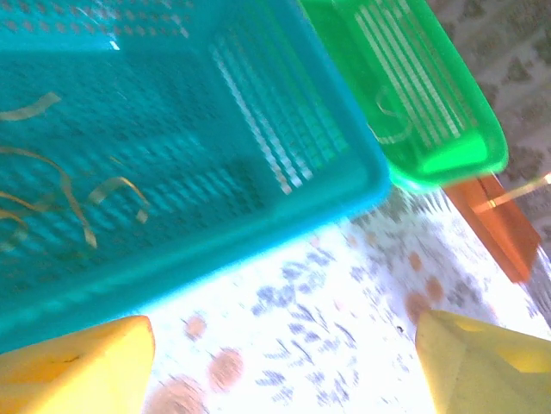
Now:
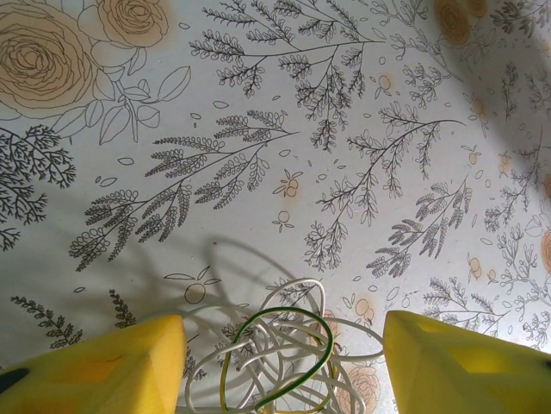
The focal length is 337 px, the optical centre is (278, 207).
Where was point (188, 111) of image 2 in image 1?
out of view
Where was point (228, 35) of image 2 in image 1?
[276, 368]
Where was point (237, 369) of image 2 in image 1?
out of view
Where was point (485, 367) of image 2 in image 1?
on the gripper
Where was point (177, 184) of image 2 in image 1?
out of view
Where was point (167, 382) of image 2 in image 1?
on the gripper
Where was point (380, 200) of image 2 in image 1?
out of view
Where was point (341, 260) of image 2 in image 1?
out of view
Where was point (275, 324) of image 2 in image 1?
out of view
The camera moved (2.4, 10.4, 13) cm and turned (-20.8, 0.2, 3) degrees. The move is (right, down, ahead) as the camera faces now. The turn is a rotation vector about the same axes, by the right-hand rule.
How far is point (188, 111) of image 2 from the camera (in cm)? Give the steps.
Same point in image 1: out of view, so can't triangulate
Depth by eye ≈ 14.2 cm
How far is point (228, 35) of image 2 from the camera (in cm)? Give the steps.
Same point in image 1: (276, 368)
Lens distortion: small
Corrected for the turn = (276, 368) rotated by (20.8, -0.2, -3) degrees = (280, 235)
Disparity in y = 235 − 35 = 200 px
Pixels from centre = 235 − 207 = 28 px
Depth = (focal length × move down − pixels from centre × move ahead) ÷ disparity = (337 × 10.4 − 28 × 13) ÷ 200 = (3504.8 − 364) ÷ 200 = 3140.8 ÷ 200 = 15.7 cm
